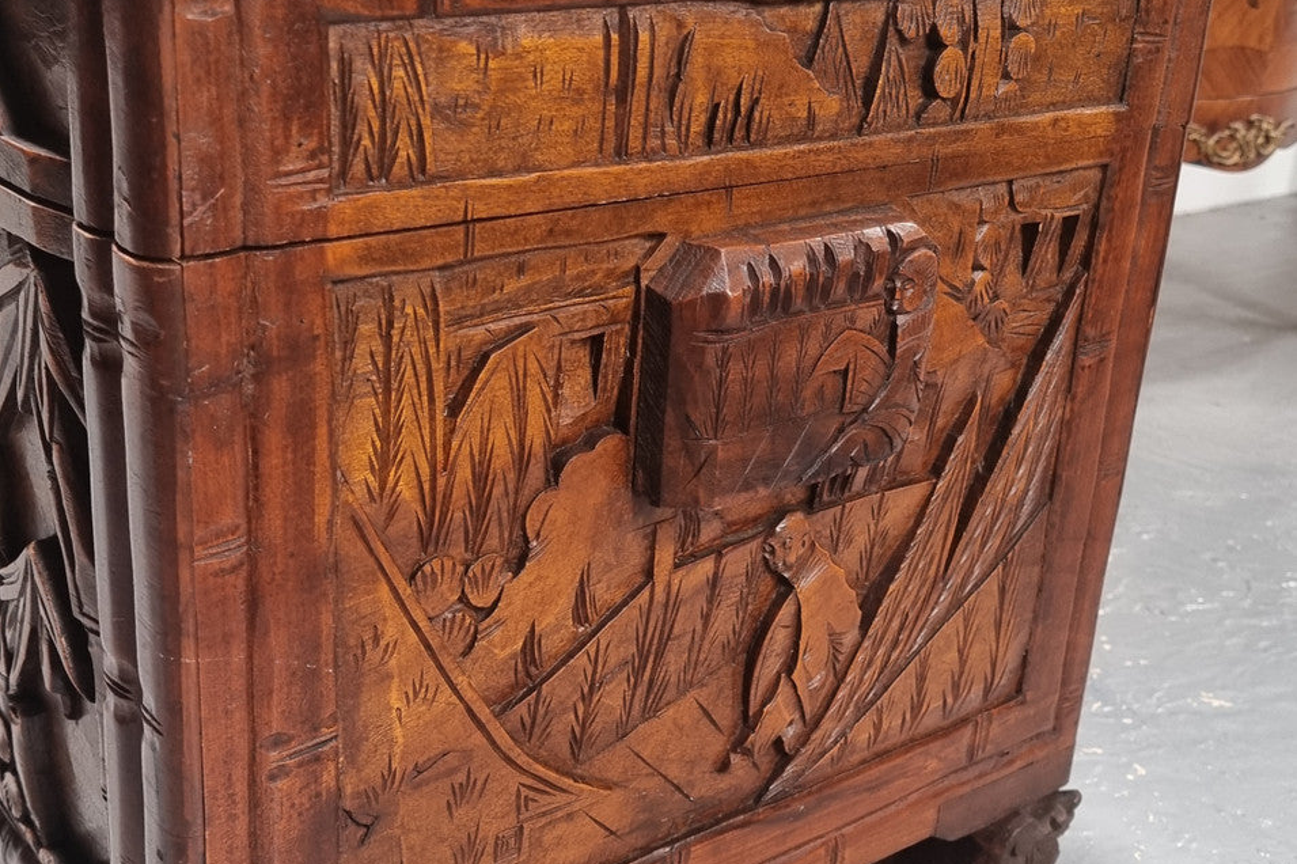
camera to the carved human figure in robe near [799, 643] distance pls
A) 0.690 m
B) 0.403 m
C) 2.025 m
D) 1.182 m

D

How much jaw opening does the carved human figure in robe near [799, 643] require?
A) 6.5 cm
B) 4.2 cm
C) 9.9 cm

B

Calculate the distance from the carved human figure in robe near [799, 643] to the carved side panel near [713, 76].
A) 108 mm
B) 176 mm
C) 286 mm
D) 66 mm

C

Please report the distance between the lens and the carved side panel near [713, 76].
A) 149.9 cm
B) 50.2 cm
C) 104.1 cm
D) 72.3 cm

C

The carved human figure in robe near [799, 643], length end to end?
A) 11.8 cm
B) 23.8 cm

A

